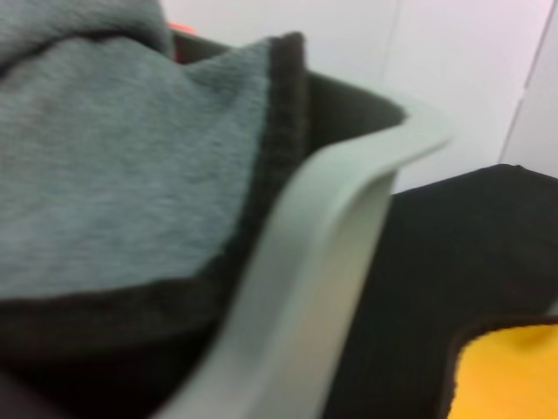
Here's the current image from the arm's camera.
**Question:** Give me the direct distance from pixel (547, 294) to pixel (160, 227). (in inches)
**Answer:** 18.6 in

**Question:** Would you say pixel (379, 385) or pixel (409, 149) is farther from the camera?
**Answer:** pixel (379, 385)

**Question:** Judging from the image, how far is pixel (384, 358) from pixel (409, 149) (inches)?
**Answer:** 11.7 in

